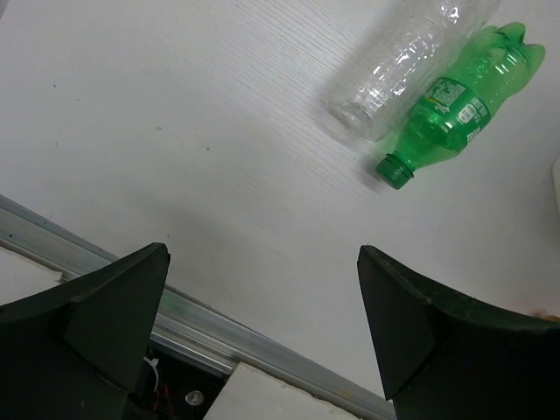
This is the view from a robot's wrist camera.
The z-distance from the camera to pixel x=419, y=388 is 9 cm.
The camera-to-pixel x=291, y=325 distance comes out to 38 cm.
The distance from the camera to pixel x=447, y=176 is 35 cm.
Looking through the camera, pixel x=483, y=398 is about 6 cm away.
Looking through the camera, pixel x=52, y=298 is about 9 cm away.
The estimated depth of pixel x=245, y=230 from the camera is 35 cm.
